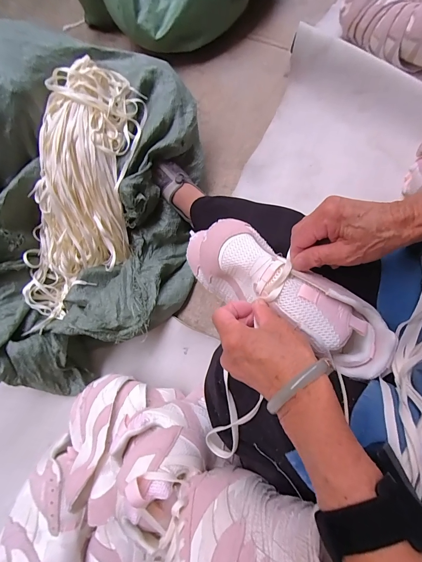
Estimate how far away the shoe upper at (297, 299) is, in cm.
33.9
